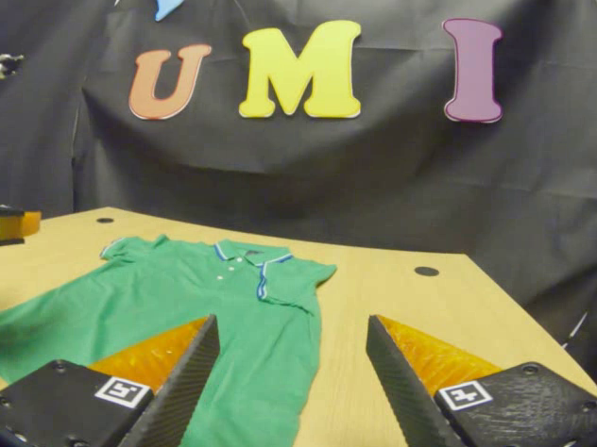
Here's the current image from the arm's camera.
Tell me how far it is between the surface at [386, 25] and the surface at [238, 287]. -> 77.5 centimeters
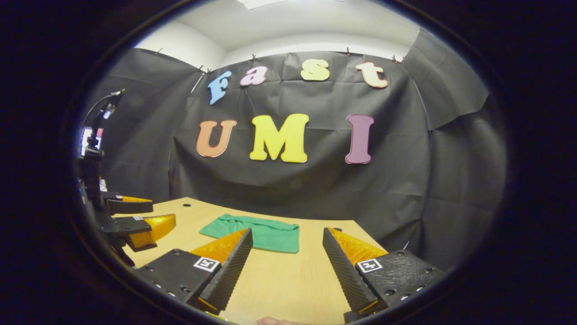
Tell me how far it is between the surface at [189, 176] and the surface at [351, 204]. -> 114.8 centimeters
